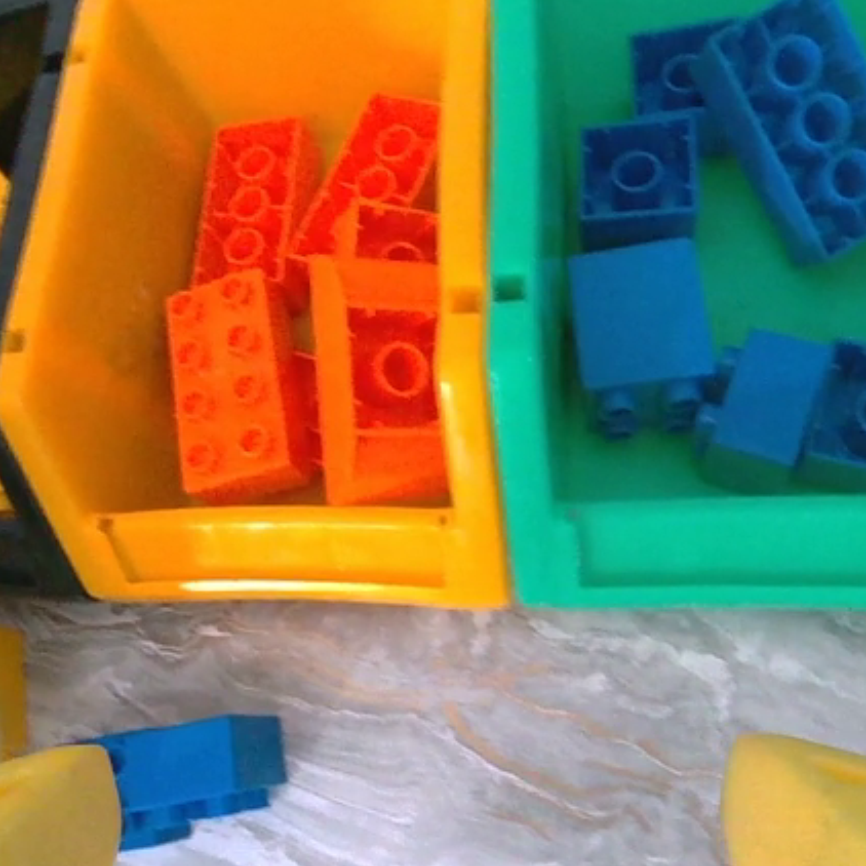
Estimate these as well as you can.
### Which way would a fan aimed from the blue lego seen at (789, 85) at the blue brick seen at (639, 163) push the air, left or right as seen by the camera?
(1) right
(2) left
(2) left

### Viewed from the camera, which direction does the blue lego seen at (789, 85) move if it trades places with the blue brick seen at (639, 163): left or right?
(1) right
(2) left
(2) left

